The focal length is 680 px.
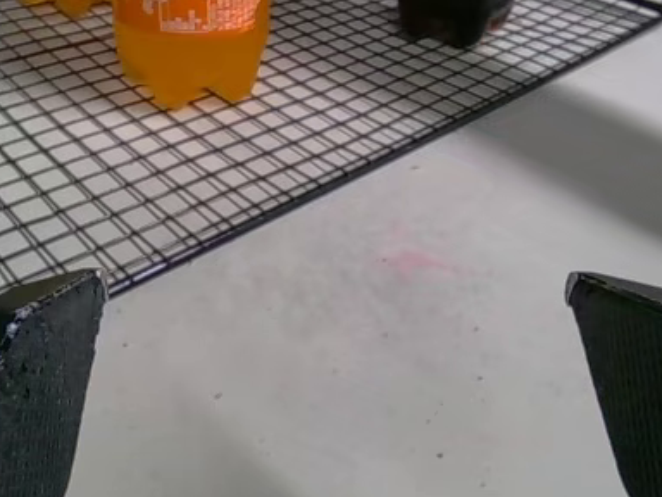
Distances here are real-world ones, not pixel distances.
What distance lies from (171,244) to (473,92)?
16.2 centimetres

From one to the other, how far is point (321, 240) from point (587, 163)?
116 mm

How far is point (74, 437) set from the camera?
0.09 meters

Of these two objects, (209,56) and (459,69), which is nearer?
(209,56)

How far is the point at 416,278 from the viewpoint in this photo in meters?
0.20

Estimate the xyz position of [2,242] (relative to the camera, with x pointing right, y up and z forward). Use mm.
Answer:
(-100, 2, 200)

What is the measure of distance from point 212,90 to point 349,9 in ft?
0.44

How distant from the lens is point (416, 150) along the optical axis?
0.855 ft

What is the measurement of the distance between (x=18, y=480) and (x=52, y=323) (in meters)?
0.02

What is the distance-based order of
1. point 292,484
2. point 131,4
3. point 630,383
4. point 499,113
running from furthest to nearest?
1. point 499,113
2. point 131,4
3. point 292,484
4. point 630,383

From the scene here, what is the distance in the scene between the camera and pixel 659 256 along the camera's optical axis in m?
0.22

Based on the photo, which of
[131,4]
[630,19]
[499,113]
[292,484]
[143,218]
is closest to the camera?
[292,484]

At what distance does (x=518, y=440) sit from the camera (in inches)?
6.44

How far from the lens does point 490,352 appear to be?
18.4cm

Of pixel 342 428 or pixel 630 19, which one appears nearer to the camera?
pixel 342 428

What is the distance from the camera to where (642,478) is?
0.09m

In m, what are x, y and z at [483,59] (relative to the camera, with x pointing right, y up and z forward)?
(0.072, 0.091, 0.331)

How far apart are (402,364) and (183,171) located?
4.25 inches

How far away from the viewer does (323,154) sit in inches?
9.97

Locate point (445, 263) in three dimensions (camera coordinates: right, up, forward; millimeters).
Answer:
(35, -4, 212)

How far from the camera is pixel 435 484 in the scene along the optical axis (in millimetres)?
153

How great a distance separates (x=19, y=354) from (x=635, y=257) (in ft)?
0.65

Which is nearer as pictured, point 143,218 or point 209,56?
point 143,218
